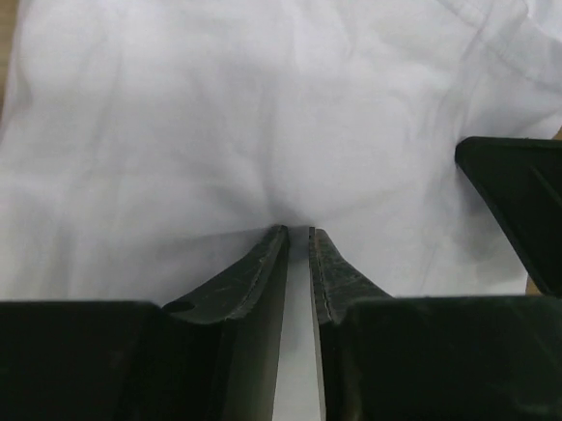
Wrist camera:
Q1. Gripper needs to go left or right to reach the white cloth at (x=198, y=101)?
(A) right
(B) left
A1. B

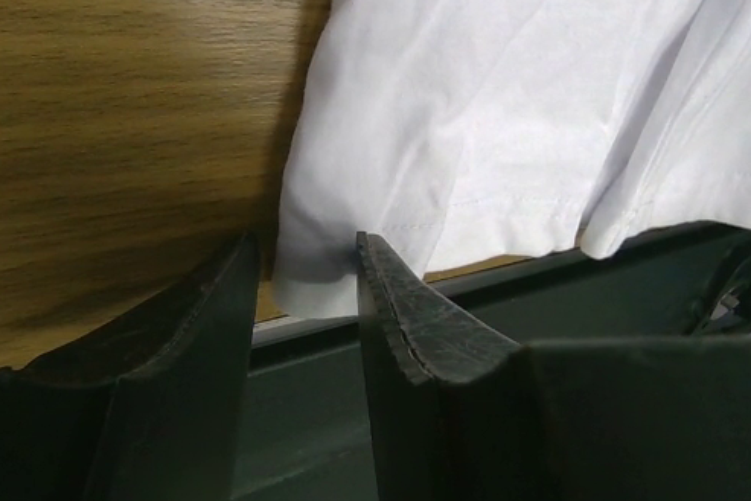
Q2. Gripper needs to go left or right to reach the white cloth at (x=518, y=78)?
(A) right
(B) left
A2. A

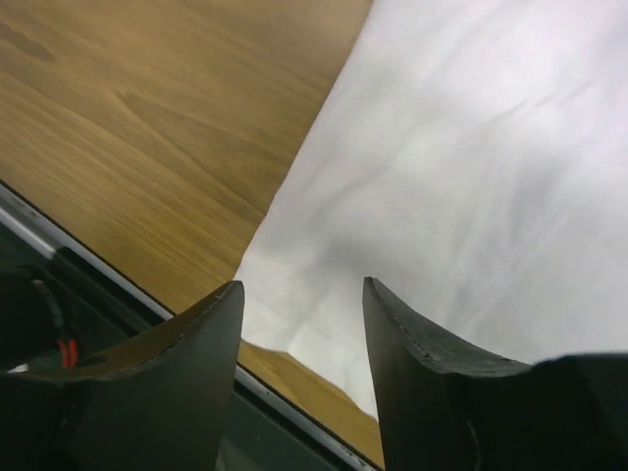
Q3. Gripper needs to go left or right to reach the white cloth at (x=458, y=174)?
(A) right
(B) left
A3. A

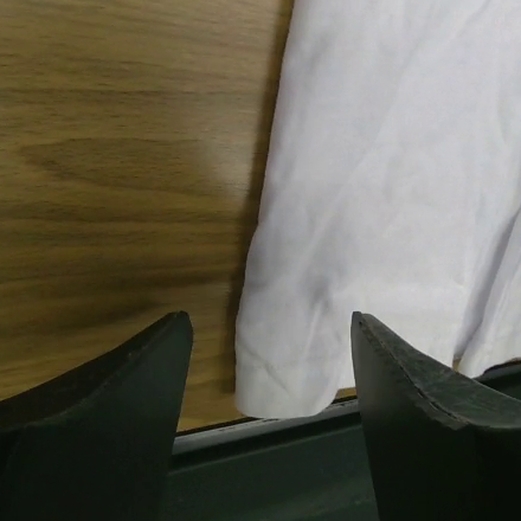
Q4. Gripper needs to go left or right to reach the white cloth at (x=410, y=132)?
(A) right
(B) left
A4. A

